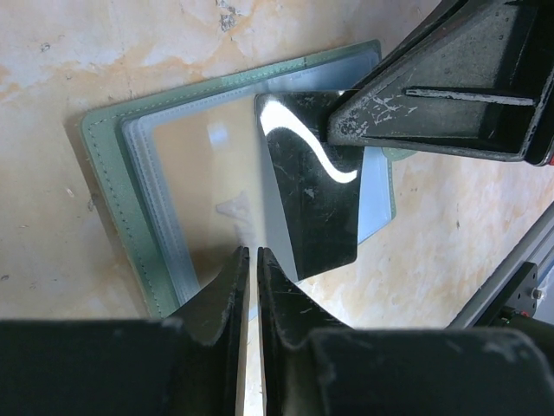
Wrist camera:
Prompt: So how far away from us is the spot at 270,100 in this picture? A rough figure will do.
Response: 6 inches

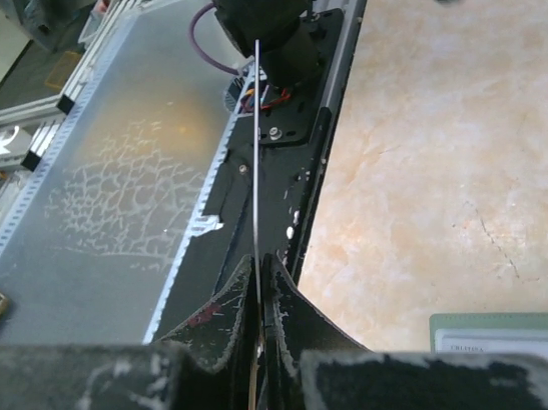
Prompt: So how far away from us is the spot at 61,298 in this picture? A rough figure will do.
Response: 20 inches

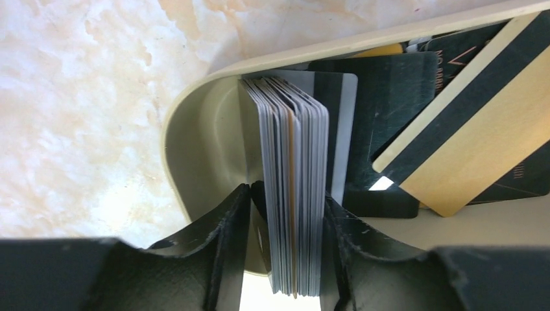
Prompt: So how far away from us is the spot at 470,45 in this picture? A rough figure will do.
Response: 4 inches

